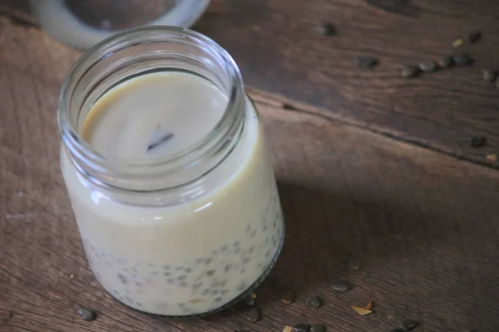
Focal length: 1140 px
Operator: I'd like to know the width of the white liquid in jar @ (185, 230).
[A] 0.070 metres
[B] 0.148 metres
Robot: [A] 0.070 metres
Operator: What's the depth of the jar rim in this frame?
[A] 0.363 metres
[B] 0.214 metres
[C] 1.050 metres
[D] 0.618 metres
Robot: [A] 0.363 metres
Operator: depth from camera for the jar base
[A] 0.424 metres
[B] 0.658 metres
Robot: [A] 0.424 metres
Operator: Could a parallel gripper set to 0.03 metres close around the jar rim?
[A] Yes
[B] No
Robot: [B] No
